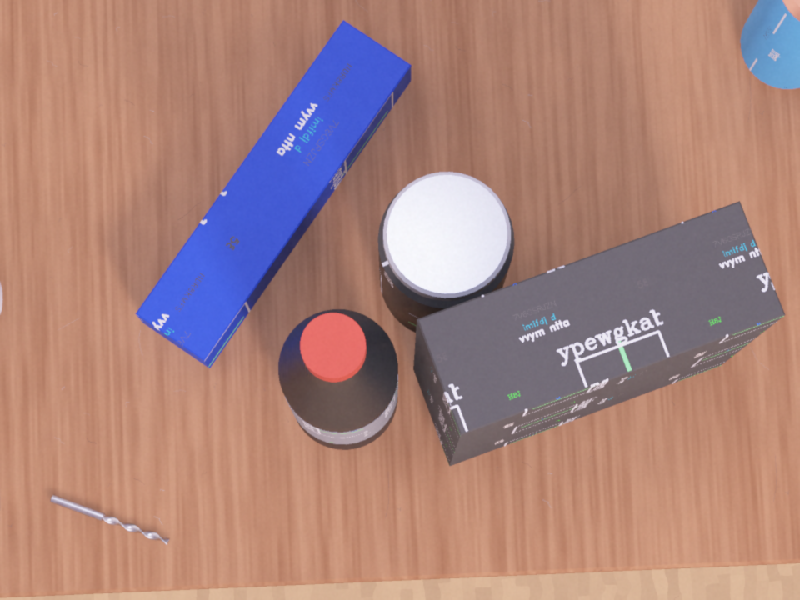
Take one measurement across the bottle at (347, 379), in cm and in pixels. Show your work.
Real size ≈ 5.9 cm
Edge pixels: (279, 379), (397, 379)
Size in pixels = 397 - 279 = 118 px
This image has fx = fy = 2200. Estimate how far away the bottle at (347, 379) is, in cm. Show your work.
Depth = focal length * real size / size in pixels = 2200 * 5.9 / 118 = 110.0 cm
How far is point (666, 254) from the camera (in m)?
1.035
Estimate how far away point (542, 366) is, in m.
1.028
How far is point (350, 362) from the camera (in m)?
1.005
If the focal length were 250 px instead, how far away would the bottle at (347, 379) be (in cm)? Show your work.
Depth = focal length * real size / size in pixels = 250 * 5.9 / 118 = 12.5 cm
